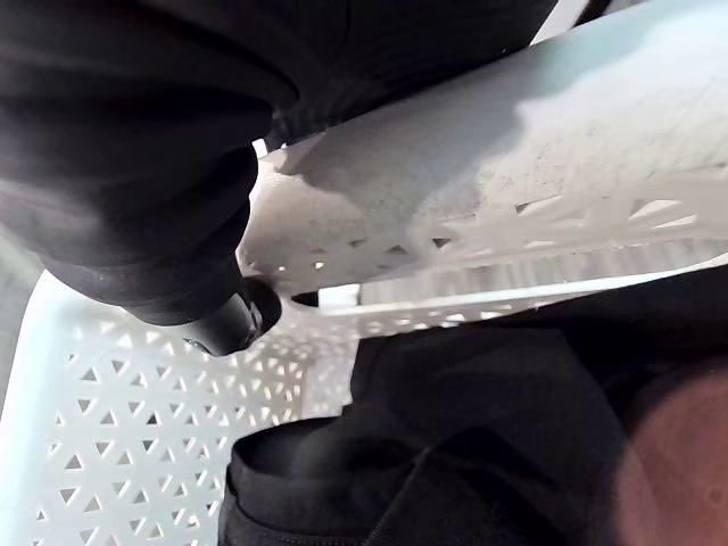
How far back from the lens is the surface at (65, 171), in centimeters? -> 3.9
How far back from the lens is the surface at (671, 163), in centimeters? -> 6.8
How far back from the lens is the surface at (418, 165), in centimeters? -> 7.5
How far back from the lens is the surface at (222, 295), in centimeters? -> 7.8
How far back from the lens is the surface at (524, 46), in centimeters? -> 6.8
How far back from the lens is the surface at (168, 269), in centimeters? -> 6.1
